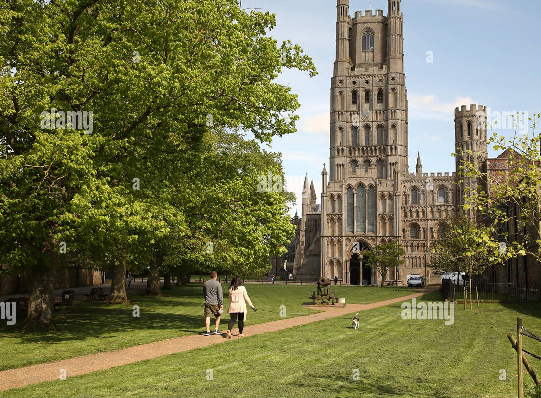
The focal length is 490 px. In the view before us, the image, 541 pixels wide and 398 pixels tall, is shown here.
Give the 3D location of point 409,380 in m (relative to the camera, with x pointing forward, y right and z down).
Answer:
(8.97, 2.60, 3.39)

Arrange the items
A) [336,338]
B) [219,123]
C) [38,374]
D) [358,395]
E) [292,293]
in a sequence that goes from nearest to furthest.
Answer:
[358,395] → [38,374] → [336,338] → [219,123] → [292,293]

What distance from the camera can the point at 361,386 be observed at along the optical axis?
8514mm

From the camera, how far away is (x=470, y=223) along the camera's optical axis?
3890 cm

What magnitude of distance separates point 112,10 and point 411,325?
15.6m

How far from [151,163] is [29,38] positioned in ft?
16.7

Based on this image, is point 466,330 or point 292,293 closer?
point 466,330

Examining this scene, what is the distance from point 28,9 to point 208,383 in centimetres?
1283

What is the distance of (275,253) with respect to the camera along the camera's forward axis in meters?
17.8

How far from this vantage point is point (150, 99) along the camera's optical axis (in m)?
14.0

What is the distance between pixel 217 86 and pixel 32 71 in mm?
5717

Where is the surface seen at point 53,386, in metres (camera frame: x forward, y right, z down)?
(8.73, -3.87, 3.34)

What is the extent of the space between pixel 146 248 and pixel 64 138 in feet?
50.0

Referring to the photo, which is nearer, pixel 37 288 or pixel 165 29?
pixel 165 29

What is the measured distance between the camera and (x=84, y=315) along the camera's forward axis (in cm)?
2218

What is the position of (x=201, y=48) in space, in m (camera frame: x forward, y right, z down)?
(14.71, -2.08, -4.52)

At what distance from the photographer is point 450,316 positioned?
21.7 metres

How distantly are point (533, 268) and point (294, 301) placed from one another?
51.5 ft

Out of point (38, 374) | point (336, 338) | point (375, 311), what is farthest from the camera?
point (375, 311)

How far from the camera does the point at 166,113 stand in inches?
584

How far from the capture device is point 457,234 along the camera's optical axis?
1238 inches

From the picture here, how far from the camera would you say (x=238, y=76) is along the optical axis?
51.1ft

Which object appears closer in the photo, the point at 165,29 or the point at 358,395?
the point at 358,395
